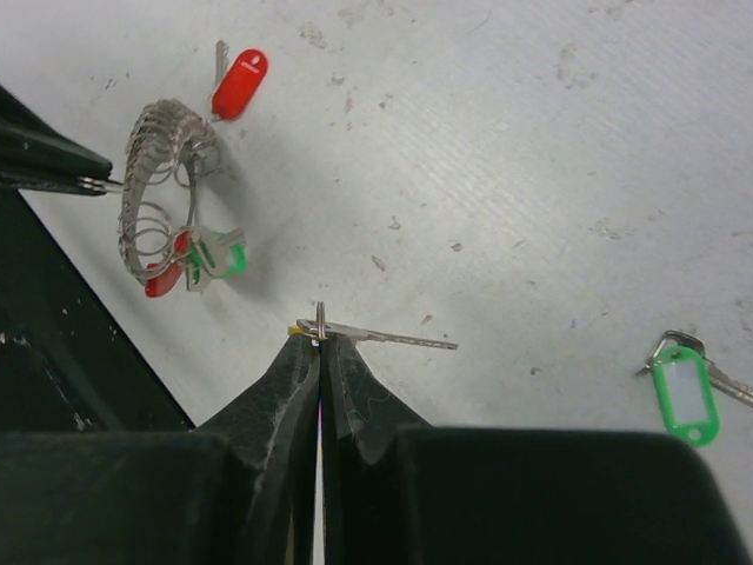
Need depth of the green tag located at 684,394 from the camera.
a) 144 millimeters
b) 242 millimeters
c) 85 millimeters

b

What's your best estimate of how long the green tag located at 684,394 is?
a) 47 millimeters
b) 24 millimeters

a

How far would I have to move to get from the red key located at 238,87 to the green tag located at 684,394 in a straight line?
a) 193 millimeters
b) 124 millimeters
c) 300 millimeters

c

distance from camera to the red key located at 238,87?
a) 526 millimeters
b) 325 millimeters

b

